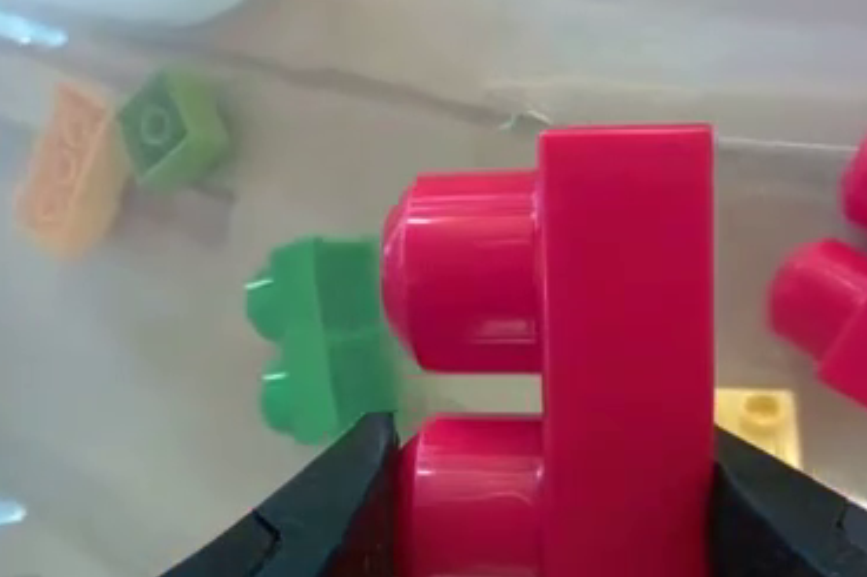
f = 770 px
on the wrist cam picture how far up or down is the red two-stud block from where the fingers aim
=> up by 0.7 in
